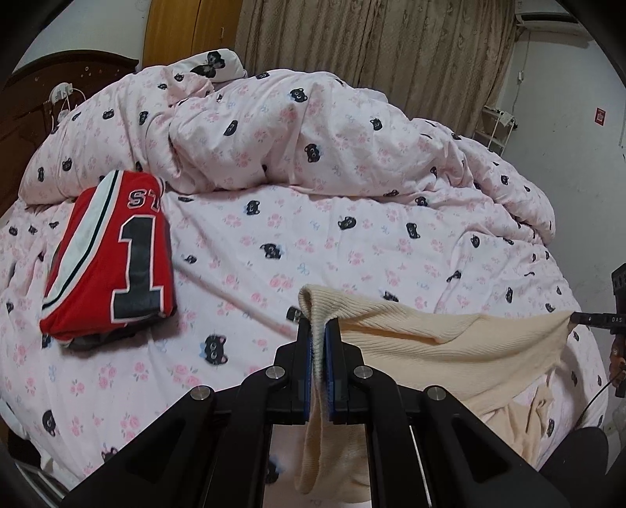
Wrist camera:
- What distance is the pale pink sheet at (313, 242) from the camera at?
- approximately 36.6 cm
- How far is it from the crumpled duvet at (305, 129) over to the pale pink sheet at (313, 242)?
- approximately 19.8 cm
- does the folded red jersey at (114, 257) sit closer to the lens than the point at (488, 157) does
- yes
- How far does the point at (211, 292) lie from the point of view of this shot?
- approximately 26.5 cm
- What's the camera depth reading for the crumpled duvet at (305, 129)?
- approximately 36.3 cm
